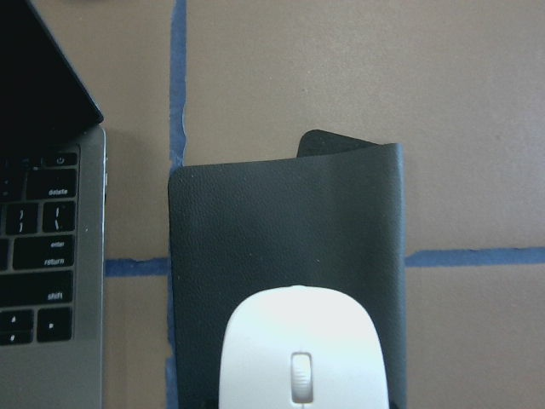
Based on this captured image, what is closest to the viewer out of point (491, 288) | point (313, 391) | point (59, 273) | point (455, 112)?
point (313, 391)

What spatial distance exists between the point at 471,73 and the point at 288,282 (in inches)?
7.16

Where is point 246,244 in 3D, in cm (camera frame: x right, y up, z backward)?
(-1.5, -2.1, -22.4)

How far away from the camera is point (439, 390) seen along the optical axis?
0.698 ft

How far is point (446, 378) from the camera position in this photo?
0.214 meters

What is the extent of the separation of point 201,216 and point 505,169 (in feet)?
0.617

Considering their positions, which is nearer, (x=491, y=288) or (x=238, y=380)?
(x=238, y=380)

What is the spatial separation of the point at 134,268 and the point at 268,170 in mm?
94

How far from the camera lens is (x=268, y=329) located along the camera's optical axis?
0.146 m

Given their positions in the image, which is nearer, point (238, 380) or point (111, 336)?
point (238, 380)

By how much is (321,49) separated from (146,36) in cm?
11.2

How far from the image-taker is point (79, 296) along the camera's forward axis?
0.677ft

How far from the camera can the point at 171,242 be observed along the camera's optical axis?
22.2 cm

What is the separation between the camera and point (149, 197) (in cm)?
22.7

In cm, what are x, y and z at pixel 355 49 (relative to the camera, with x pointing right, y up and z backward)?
(5.4, 10.2, -25.8)

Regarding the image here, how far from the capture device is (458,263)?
0.230 m

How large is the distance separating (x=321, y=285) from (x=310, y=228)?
0.107 feet

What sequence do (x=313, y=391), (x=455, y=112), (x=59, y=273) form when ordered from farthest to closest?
1. (x=455, y=112)
2. (x=59, y=273)
3. (x=313, y=391)

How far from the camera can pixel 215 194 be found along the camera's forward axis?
230mm

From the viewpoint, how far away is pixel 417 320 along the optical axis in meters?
0.221

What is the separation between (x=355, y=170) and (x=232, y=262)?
3.56 inches

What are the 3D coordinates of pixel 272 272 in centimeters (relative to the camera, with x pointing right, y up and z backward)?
(0.0, -3.7, -22.2)

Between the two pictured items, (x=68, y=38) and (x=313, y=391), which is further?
(x=68, y=38)
